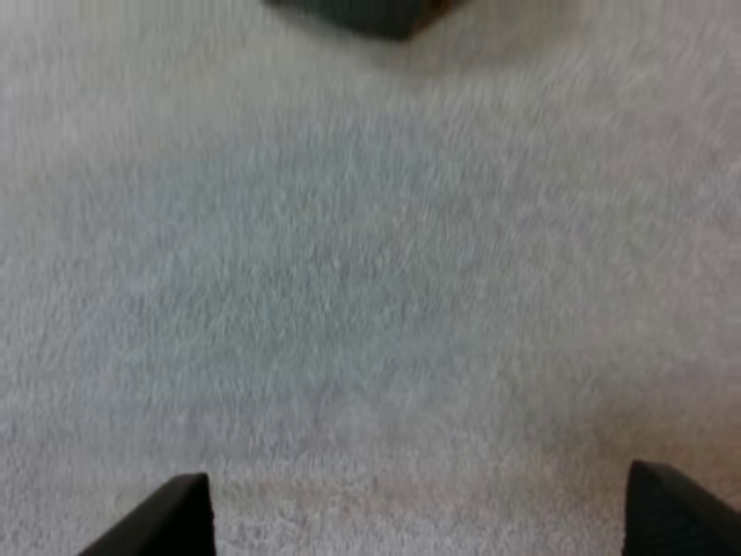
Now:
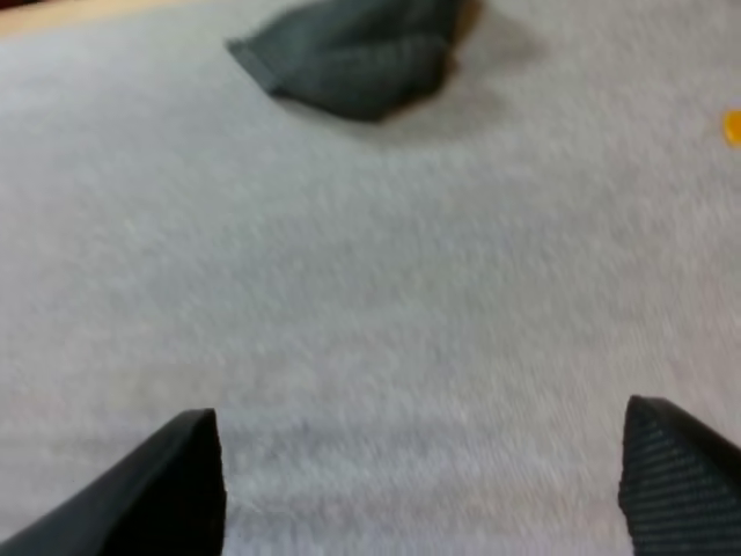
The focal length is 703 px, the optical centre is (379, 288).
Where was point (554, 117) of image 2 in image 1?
[639, 24]
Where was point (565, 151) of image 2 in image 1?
[656, 82]
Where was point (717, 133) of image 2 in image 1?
out of view
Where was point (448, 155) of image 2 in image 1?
[502, 93]
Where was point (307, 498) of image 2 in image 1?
out of view
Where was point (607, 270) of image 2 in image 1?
[710, 271]
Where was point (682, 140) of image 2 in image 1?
out of view
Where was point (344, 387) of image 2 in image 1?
[410, 426]
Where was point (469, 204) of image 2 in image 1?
[534, 172]
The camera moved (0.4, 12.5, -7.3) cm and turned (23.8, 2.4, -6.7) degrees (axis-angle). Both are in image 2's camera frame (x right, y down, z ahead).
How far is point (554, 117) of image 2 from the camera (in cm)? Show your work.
Match in image 1: (639, 24)
Lens distortion: small
Corrected for the turn = (639, 24) rotated by (-23.8, -2.4, 6.7) degrees = (603, 356)
Parallax in y = 356 - 117 = 239 px
Pixels from centre = 356 - 288 = 68 px
Depth = (focal length × move down - pixels from centre × move ahead) / parallax = (703 × 12.5 - 68 × (-7.3)) / 239 = (8787.5 - (-496.4)) / 239 = 9283.9 / 239 = 38.8 cm
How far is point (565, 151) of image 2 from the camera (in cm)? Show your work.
Match in image 1: (656, 82)
Lens distortion: small
Corrected for the turn = (656, 82) rotated by (-23.8, -2.4, 6.7) degrees = (621, 411)
Parallax in y = 411 - 151 = 260 px
Pixels from centre = 411 - 288 = 123 px
Depth = (focal length × move down - pixels from centre × move ahead) / parallax = (703 × 12.5 - 123 × (-7.3)) / 260 = (8787.5 - (-897.9)) / 260 = 9685.4 / 260 = 37.3 cm
